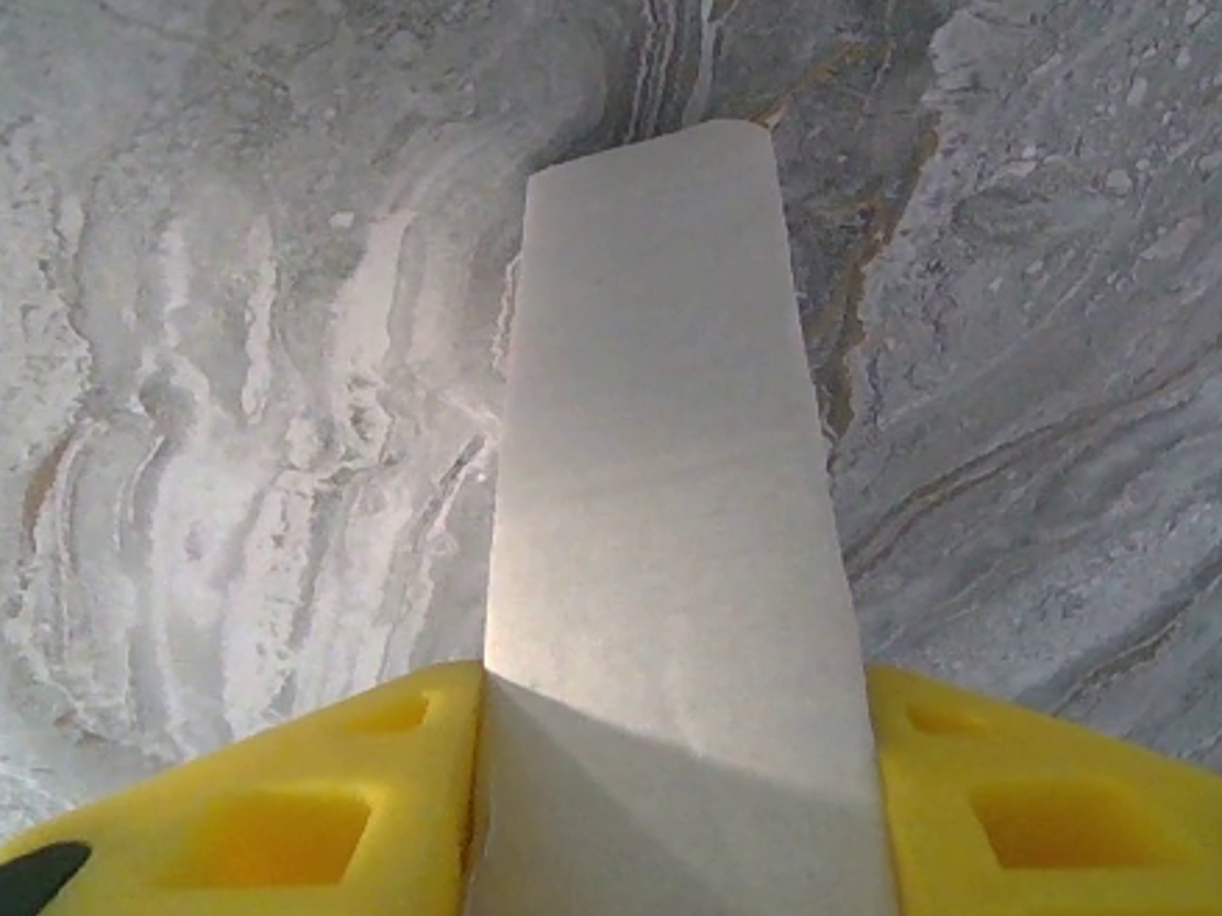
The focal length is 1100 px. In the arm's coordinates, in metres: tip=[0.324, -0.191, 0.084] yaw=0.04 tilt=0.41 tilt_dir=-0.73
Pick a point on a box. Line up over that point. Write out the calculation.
Box: at (649, 424)
Where the gripper would land: (500, 238)
Error right in the picture ≈ 0.006 m
Error up in the picture ≈ 0.015 m, after correcting for the viewing angle (in raw pixels, the point is below the landing spot)
Picture right, in the arm's axes = (cos(yaw), sin(yaw)) = (cos(0.04), sin(0.04)) = (0.999, 0.040)
Picture up, in the arm's axes = (-sin(yaw), cos(yaw)) = (-0.040, 0.999)
Move = error right * picture right + error up * picture up = 0.006 * (0.999, 0.040) + 0.015 * (-0.040, 0.999) = (0.005, 0.015) m
New position = tip + move = (0.324, -0.191) + (0.005, 0.015) = (0.329, -0.176) m
Length of the move = sqrt(0.005^2 + 0.015^2) = 0.016 m
Lined up already (within 0.02 m)? 0.016 < 0.02, so yes
